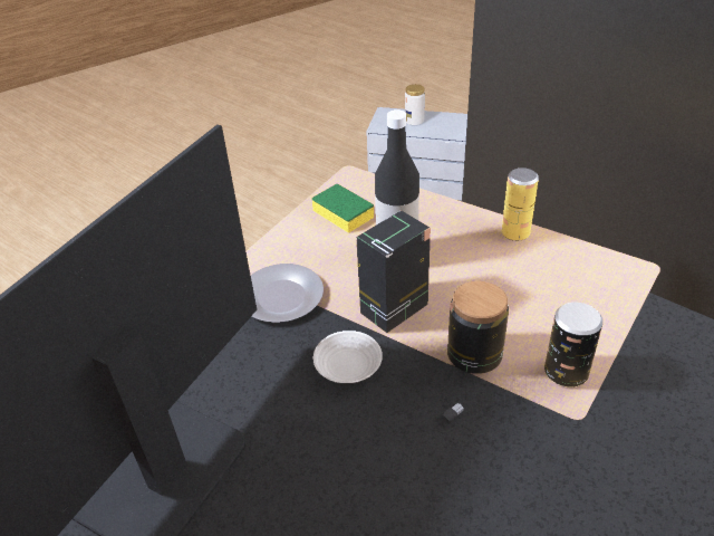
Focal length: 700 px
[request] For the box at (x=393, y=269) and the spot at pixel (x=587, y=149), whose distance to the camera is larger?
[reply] The spot at pixel (x=587, y=149)
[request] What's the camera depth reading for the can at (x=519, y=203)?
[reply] Around 128 cm
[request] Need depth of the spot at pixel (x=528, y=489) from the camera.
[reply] Around 95 cm
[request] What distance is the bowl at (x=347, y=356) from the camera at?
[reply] Around 113 cm
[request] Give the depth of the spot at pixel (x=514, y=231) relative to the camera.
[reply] Around 132 cm
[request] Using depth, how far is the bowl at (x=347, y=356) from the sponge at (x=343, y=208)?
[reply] Around 36 cm
